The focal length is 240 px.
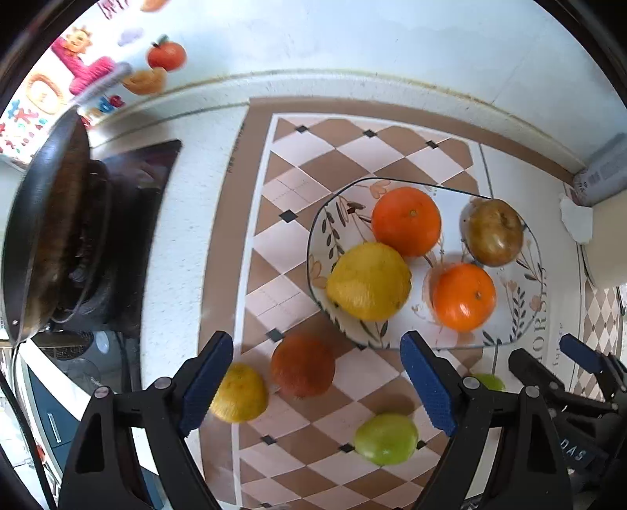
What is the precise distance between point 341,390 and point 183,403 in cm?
18.2

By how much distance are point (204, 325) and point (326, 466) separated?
20.9cm

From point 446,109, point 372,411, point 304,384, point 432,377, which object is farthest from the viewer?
point 446,109

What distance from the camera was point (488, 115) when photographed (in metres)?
0.229

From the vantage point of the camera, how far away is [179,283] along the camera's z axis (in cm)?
23.9

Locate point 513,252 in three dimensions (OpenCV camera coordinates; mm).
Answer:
(189, -13, 171)

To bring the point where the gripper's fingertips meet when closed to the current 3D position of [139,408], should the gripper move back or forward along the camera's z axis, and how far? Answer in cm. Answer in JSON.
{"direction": "back", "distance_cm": 7.6}

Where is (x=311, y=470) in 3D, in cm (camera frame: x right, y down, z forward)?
(-0.5, 22.9, 19.8)

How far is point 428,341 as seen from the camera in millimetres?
196

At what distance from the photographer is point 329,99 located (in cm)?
26.7

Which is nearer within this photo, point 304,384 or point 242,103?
point 304,384

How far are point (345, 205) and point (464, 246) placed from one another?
0.138 m

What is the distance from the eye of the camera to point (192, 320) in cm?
23.2

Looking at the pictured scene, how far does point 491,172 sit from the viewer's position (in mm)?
246

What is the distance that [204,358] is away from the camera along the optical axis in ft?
0.294

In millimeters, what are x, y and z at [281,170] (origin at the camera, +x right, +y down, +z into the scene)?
(-39, -108, 255)

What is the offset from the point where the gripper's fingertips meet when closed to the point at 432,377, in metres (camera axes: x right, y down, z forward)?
(0.047, 0.009, -0.050)

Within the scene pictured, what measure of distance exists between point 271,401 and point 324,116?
0.339 meters

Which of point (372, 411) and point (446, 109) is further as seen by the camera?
point (446, 109)

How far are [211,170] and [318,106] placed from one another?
0.162 meters

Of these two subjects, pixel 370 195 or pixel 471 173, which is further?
pixel 471 173

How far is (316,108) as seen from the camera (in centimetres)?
26.8

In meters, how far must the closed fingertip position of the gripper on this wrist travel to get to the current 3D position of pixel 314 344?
0.064

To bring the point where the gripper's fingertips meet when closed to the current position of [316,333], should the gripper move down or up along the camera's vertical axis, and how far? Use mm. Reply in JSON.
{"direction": "down", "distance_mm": 29}

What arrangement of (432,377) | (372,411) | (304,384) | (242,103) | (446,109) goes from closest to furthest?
(432,377)
(304,384)
(372,411)
(446,109)
(242,103)

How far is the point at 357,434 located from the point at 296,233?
0.678ft

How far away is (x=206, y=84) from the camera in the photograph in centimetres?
24.0
